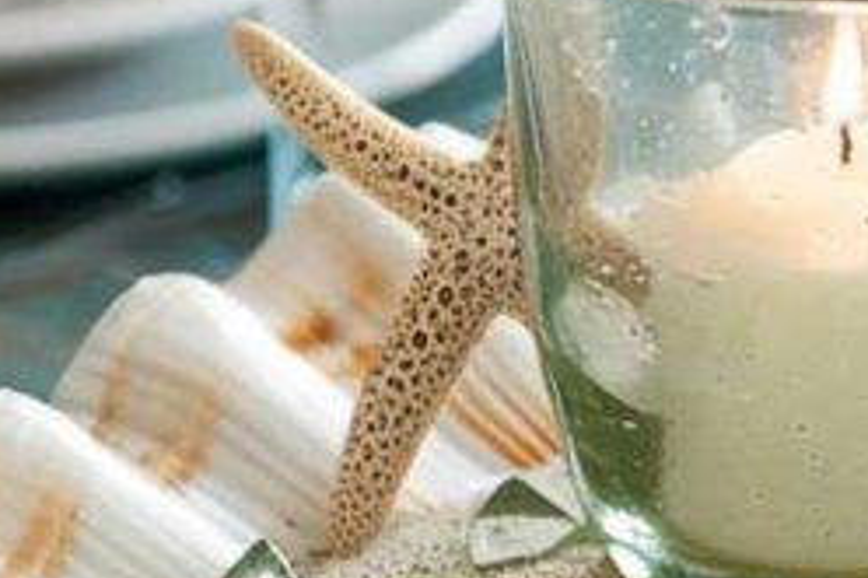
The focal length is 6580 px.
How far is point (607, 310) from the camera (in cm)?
78.7
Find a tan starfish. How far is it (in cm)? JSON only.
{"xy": [442, 218], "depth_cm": 82.0}
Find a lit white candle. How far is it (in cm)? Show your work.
Position in the image: (852, 345)
Endpoints: (838, 576), (852, 29)
Size in pixels = sqrt((852 - 838)**2 + (576 - 29)**2) = 547 px
Physical size ~ 6.5 cm
Depth = focal length * physical size / size in pixels = 6580 * 6.5 / 547 = 78.2 cm
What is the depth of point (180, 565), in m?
0.796
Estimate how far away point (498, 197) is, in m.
0.820
